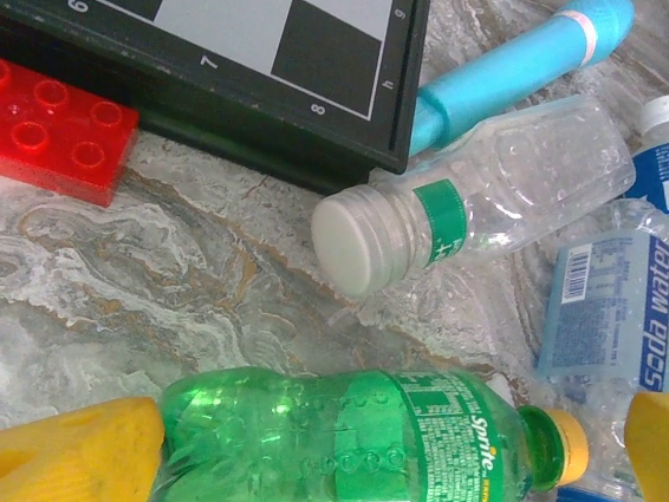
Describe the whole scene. Several objects lie on a grey and brown marble-patterned surface, including plastic bottles, a red toy brick, a blue cylindrical item and the corner of a chessboard. A green Sprite bottle lies on its side near the bottom, and a clear bottle with a white cap is near the middle. Yellow gripper fingertips show at the lower left and right edges.
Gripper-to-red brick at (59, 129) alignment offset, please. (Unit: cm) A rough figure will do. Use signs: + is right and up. -11, +4
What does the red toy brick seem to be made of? Shiny plastic
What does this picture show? It shows a close view of plastic bottles, part of a chessboard, a red toy brick and a blue cylindrical object on a marble-patterned surface.
